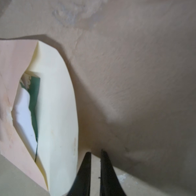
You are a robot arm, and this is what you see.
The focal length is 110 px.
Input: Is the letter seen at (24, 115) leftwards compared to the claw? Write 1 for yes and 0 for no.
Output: 1
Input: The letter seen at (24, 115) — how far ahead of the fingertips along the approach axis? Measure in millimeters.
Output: About 43 mm, forward only.
